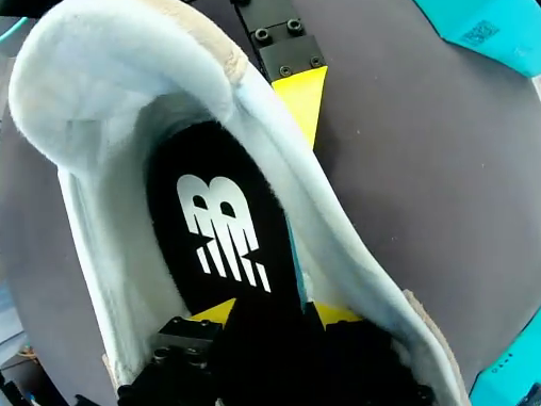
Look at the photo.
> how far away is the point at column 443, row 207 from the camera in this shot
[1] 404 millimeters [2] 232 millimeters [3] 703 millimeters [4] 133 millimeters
[4] 133 millimeters
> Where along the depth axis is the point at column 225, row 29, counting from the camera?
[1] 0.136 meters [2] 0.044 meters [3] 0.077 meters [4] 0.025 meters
[1] 0.136 meters
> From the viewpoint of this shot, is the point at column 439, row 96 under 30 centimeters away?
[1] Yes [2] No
[1] Yes
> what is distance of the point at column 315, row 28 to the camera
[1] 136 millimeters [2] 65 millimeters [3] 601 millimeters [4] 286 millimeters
[1] 136 millimeters
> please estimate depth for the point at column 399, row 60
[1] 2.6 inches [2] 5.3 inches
[2] 5.3 inches
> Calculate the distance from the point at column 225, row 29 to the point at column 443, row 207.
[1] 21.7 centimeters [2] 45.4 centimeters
[1] 21.7 centimeters
